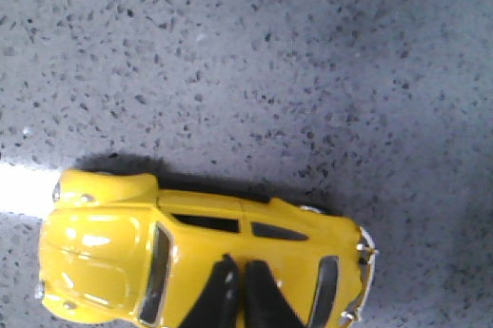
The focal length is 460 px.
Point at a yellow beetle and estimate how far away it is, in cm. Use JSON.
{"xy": [131, 248], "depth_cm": 13.2}
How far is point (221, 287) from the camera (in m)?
0.097
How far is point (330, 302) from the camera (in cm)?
13.9
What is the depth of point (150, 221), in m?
0.131
